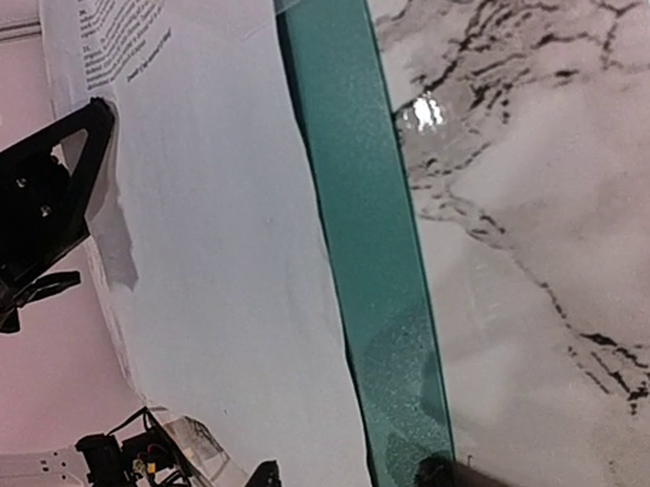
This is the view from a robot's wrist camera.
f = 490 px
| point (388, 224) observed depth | 8.5 centimeters. |
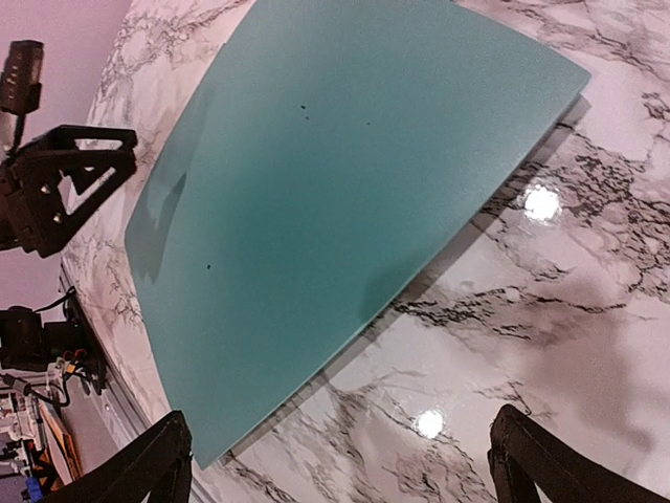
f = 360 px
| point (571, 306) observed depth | 11.3 centimeters. |
